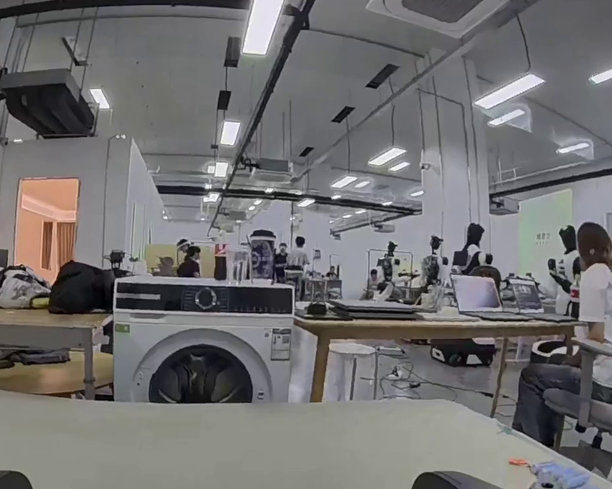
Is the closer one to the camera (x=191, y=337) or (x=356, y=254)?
(x=191, y=337)

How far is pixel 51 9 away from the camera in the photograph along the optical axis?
9.588 ft

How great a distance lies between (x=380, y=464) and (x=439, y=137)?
684.5cm

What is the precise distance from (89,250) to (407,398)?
16.912 feet

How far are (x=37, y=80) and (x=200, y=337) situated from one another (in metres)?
4.934

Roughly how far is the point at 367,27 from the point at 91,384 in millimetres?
6768

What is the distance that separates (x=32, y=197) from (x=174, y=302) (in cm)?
619.4

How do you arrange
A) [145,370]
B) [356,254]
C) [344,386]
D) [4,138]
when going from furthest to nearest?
[356,254] → [4,138] → [344,386] → [145,370]

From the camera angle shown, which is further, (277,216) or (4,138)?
(277,216)

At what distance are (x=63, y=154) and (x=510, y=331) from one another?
645.1 cm

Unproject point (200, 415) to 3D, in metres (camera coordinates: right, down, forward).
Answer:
(-0.225, 0.379, 0.747)

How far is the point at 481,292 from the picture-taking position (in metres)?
1.802

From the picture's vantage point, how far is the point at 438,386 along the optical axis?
3106 millimetres

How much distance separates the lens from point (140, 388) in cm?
105.8

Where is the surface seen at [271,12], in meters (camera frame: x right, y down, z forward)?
(-0.217, -2.324, 3.343)

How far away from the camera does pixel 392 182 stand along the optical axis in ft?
28.447

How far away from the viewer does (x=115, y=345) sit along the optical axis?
3.395ft

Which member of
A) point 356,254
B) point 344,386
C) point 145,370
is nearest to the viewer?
point 145,370

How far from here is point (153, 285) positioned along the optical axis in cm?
109.7

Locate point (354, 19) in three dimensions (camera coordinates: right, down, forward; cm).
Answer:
(98.8, -379.7, 575.2)

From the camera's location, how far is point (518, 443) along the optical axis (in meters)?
0.666

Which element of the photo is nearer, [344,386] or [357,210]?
[344,386]

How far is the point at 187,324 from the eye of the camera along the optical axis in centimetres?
110.7
